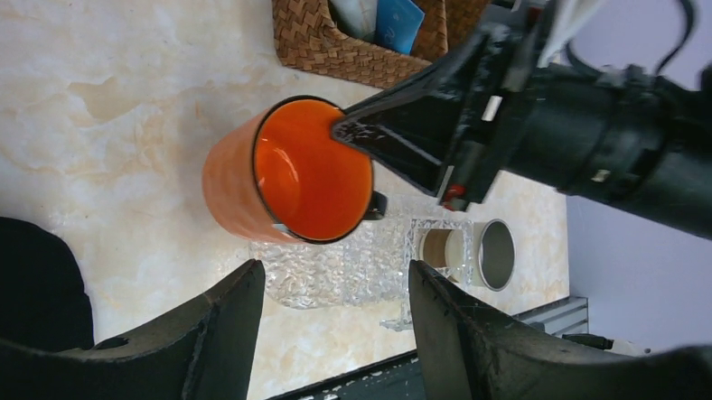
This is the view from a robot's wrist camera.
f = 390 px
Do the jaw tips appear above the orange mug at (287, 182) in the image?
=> no
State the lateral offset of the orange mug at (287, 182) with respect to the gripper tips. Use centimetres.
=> 3.4 cm left
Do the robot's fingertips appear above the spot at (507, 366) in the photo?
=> yes
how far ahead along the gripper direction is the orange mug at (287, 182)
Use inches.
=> 4.6 in
